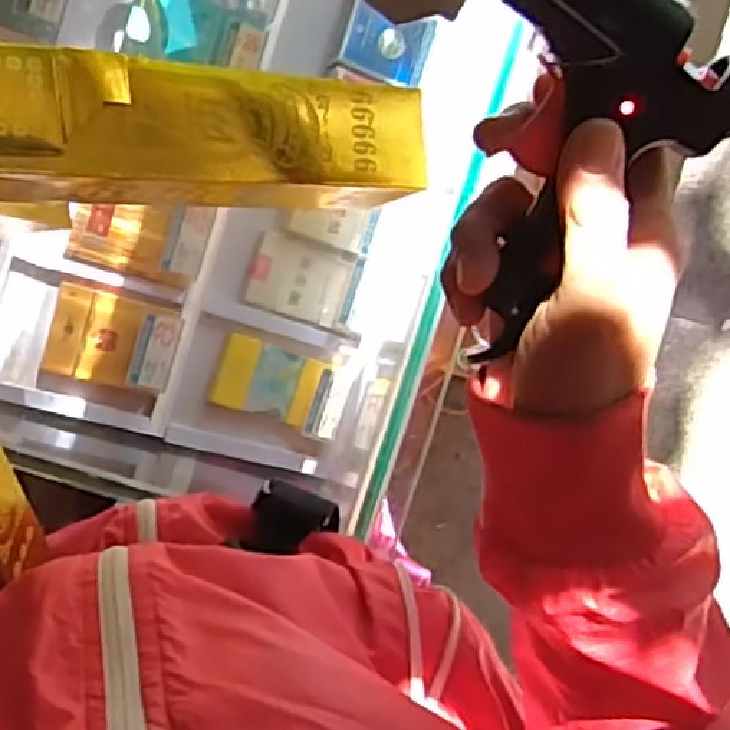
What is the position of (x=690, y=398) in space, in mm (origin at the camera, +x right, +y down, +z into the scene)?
(468, 50, 1335)

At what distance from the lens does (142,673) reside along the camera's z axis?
0.260 meters

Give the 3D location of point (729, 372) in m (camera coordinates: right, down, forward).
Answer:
(0.517, 0.012, 1.323)

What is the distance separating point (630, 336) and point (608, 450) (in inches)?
1.58

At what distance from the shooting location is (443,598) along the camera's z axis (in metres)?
0.410

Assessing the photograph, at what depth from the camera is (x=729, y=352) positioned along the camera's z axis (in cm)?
132.8

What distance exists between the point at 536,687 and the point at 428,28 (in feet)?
1.589

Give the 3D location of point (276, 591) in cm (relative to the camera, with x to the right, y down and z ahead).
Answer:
(-3.9, 9.4, 35.7)

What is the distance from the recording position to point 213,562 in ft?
1.192

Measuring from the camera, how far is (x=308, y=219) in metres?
0.648

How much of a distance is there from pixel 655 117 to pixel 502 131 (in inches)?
1.89

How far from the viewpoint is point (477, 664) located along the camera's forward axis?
0.402 m

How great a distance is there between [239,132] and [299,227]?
1.094ft

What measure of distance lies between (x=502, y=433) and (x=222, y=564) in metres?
0.134

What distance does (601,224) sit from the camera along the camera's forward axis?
0.283m

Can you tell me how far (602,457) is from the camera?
300mm

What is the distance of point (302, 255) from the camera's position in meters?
0.661
